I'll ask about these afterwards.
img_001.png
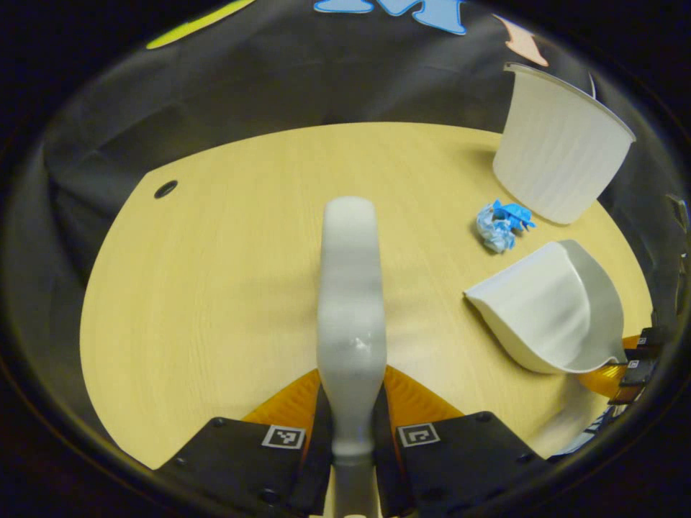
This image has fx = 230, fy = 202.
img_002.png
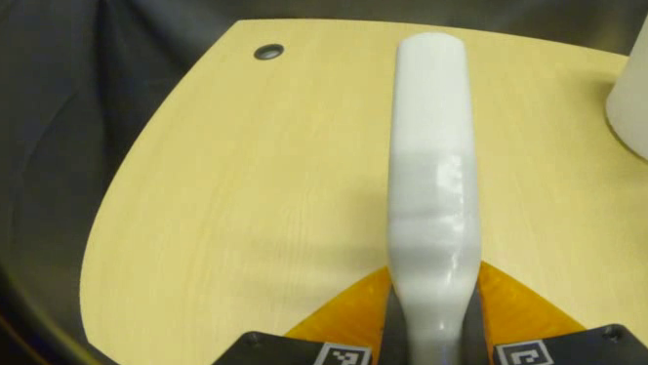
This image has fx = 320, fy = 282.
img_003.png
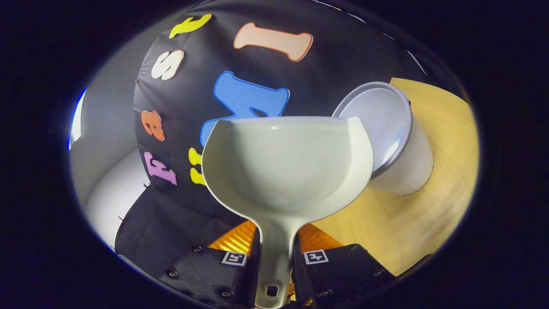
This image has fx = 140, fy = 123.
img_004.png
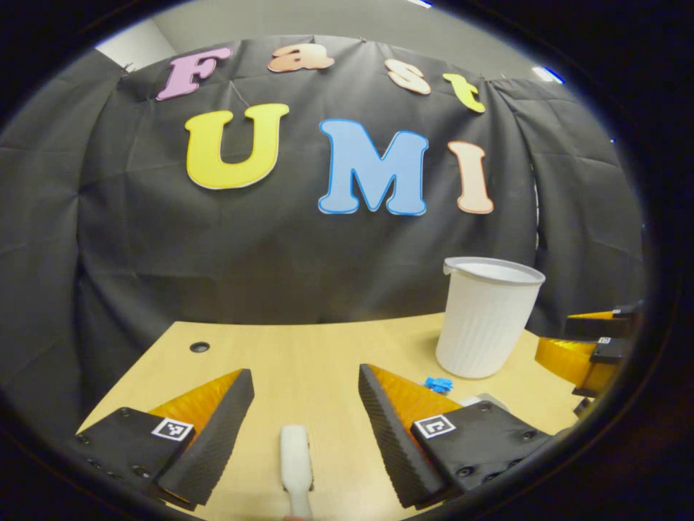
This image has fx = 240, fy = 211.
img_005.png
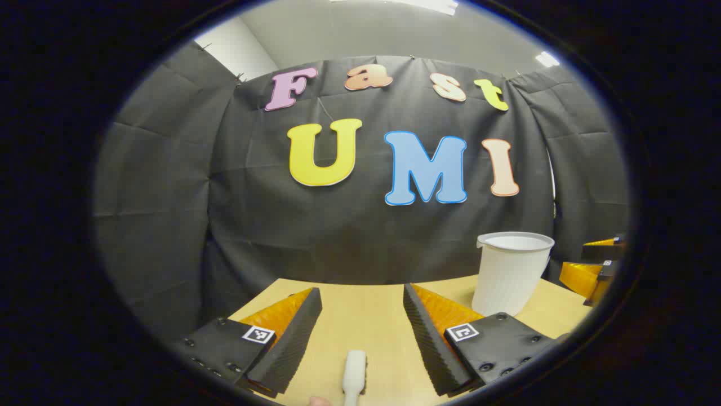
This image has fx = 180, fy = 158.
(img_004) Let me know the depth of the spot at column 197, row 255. Roughly 57.1 cm.
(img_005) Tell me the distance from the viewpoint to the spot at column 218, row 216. Roughly 57.7 cm.
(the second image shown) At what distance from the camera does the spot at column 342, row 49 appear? Roughly 51.5 cm.
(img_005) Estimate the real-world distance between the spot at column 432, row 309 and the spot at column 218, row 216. Roughly 79.9 cm.
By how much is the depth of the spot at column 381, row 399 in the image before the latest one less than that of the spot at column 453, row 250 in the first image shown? 14.2 cm.
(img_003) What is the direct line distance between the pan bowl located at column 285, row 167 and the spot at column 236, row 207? Roughly 7.8 cm.
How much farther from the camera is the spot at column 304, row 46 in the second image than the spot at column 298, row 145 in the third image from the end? 36.6 cm.
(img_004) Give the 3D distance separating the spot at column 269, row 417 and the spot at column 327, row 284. Roughly 46.1 cm.
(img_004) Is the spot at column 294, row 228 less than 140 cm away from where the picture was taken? Yes.
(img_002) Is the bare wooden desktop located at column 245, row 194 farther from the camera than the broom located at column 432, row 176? Yes.
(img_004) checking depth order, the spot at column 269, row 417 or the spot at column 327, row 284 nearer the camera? The spot at column 269, row 417.
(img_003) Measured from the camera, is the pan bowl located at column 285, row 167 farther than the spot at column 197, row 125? No.
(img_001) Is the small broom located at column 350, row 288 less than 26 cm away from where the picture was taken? Yes.
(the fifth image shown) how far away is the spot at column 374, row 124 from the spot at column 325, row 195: Roughly 30.8 cm.
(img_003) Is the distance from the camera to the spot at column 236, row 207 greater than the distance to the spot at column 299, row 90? No.
